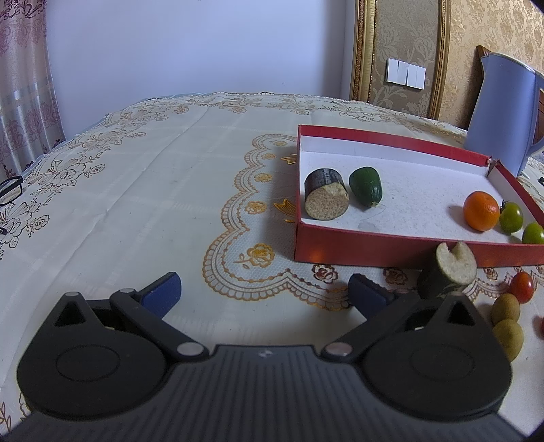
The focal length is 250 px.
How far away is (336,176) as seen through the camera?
19.0 centimetres

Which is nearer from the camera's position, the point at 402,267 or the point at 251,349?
the point at 251,349

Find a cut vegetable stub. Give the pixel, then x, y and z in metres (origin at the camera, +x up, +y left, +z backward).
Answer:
(449, 269), at (-0.032, -0.108, -0.120)

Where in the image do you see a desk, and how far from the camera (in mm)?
[143,190], 236 mm

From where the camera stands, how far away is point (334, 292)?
0.148 metres

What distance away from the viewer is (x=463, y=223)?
0.651 ft

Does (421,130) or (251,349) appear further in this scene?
(421,130)

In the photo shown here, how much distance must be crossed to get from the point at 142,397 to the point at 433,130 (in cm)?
61.3

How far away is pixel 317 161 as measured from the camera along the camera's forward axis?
279 millimetres

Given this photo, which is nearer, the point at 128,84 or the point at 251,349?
the point at 251,349

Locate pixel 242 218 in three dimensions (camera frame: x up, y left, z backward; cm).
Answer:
(-0.2, 2.0, -20.2)

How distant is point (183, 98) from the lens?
0.562 m

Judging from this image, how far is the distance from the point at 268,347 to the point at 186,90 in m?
0.934

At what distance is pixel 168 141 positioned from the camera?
13.42 inches

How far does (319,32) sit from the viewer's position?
2.295 feet

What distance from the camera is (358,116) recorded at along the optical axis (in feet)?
1.488

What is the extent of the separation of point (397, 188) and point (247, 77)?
746 mm

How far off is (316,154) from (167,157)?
185 mm

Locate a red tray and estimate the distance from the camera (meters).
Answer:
(391, 243), 0.144 meters

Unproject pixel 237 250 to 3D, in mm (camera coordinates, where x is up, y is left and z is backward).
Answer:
(-24, 21, -175)
